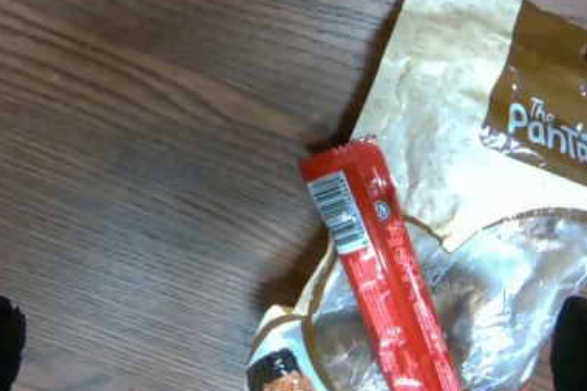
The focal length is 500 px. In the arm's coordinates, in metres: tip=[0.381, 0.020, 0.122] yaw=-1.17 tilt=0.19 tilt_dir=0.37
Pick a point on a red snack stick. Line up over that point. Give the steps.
Red snack stick: pixel (346, 175)
Going straight down, the gripper lands at: (274, 148)
Error right in the picture: about 0.029 m
Error up in the picture: about -0.004 m
Picture right, in the arm's axes = (cos(yaw), sin(yaw)) = (cos(-1.17), sin(-1.17)) = (0.390, -0.921)
Picture up, in the arm's axes = (-sin(yaw), cos(yaw)) = (0.921, 0.390)
Move = error right * picture right + error up * picture up = 0.029 * (0.390, -0.921) + (-0.004) * (0.921, 0.390) = (0.008, -0.028) m
Goal = tip + move = (0.381, 0.020) + (0.008, -0.028) = (0.389, -0.008) m
Distance to move = sqrt(0.008^2 + (-0.028)^2) = 0.029 m
Lined up before moving (within 0.02 m)? 0.029 >= 0.02, so no
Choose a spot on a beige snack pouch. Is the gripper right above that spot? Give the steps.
Beige snack pouch: pixel (552, 139)
Going straight down, the gripper lands at: (274, 148)
Error right in the picture: about 0.107 m
Error up in the picture: about 0.011 m
Picture right, in the arm's axes = (cos(yaw), sin(yaw)) = (cos(-1.17), sin(-1.17)) = (0.390, -0.921)
Picture up, in the arm's axes = (-sin(yaw), cos(yaw)) = (0.921, 0.390)
Move = error right * picture right + error up * picture up = 0.107 * (0.390, -0.921) + 0.011 * (0.921, 0.390) = (0.052, -0.094) m
Goal = tip + move = (0.381, 0.020) + (0.052, -0.094) = (0.433, -0.074) m
Distance to move = sqrt(0.052^2 + (-0.094)^2) = 0.107 m
Lined up (within 0.02 m)? 0.107 >= 0.02, so no
